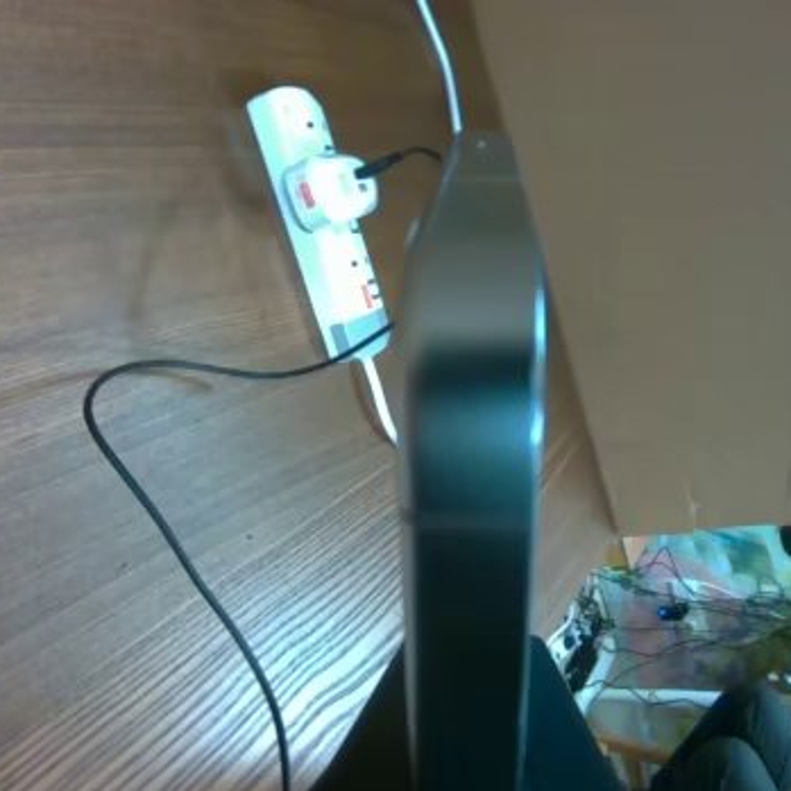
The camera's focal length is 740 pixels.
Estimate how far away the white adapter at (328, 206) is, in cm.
53.9
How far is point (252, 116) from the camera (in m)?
0.533
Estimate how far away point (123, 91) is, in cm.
44.9
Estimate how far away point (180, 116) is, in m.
0.482
